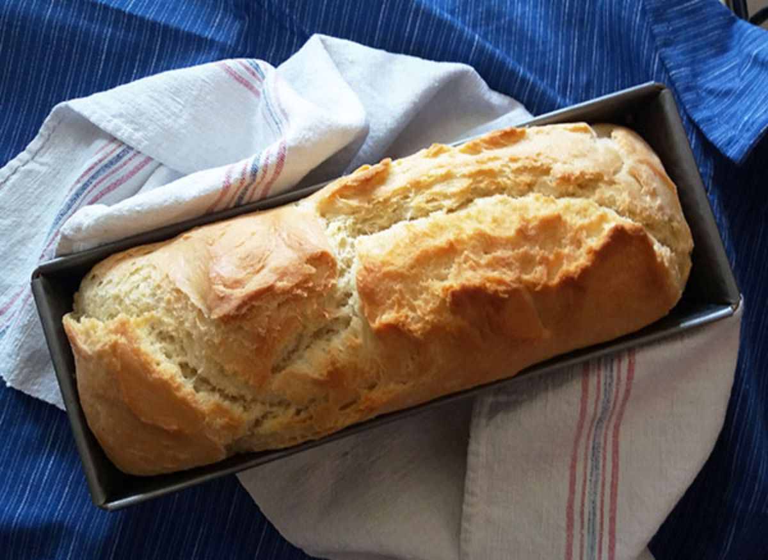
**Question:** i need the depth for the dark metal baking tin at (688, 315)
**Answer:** Roughly 50.8 centimetres.

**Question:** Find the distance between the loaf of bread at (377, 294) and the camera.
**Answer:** Approximately 47.2 centimetres.

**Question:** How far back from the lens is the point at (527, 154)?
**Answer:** I'd estimate 49.1 centimetres.

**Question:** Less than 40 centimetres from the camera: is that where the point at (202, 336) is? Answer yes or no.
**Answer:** No.

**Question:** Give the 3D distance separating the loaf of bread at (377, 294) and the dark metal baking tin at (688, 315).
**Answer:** My estimate is 14.4 centimetres.

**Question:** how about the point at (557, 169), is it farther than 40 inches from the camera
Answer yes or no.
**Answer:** No.

